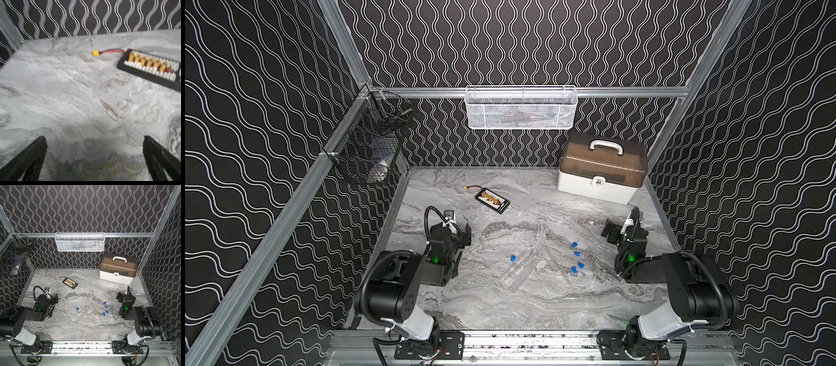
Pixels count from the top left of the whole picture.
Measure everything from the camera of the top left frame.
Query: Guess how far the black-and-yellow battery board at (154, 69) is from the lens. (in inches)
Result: ~8.3 in
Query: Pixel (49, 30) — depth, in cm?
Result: ~40.6 cm
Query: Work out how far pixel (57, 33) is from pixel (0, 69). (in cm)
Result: ~22.9 cm
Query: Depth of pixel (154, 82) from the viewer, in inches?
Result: ~8.4 in
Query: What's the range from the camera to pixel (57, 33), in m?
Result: ~0.412 m
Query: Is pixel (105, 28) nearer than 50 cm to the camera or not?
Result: Yes
